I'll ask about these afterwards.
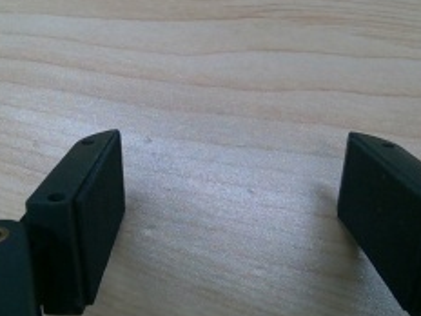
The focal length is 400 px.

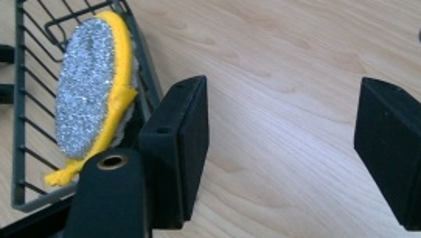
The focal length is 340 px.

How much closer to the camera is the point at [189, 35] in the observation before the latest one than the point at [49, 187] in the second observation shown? 205 mm.
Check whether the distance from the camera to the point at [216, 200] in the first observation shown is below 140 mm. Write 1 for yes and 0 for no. 1
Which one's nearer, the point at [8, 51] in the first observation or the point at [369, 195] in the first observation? The point at [369, 195] in the first observation.
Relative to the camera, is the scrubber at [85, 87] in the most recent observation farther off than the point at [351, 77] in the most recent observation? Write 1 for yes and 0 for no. 0
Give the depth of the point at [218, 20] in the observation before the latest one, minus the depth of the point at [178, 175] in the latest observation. 64 mm.
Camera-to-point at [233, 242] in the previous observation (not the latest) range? ~104 mm.
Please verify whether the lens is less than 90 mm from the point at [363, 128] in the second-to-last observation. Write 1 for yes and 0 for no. 0
